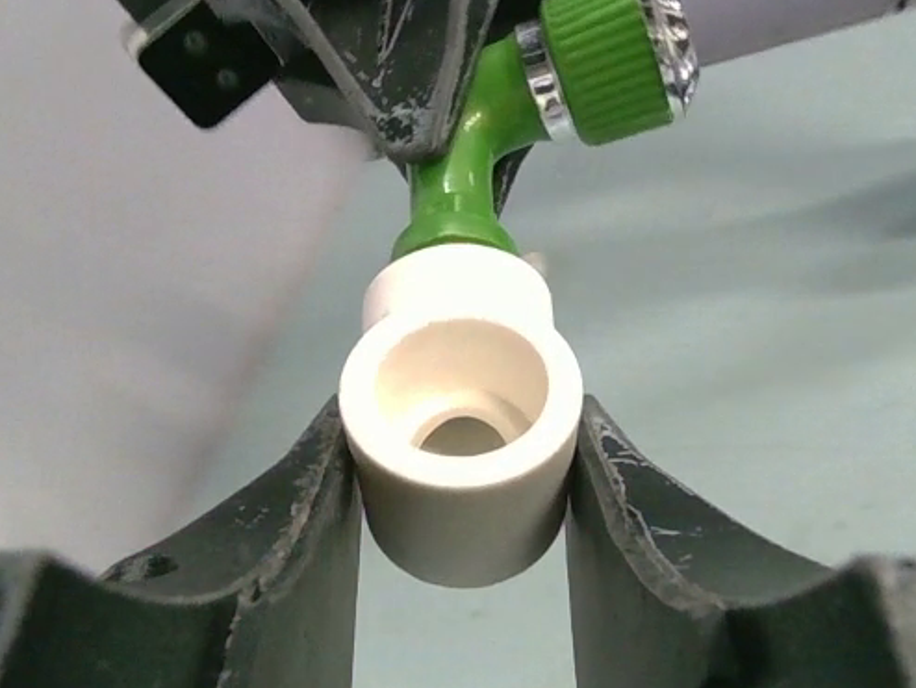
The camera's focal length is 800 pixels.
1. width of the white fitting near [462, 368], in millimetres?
I'd estimate 34 mm.
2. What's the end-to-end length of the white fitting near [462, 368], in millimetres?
About 57 mm.
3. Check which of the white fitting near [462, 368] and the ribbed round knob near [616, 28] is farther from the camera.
I'd go with the ribbed round knob.
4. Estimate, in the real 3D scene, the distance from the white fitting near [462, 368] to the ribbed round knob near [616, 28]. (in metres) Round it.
About 0.09 m.
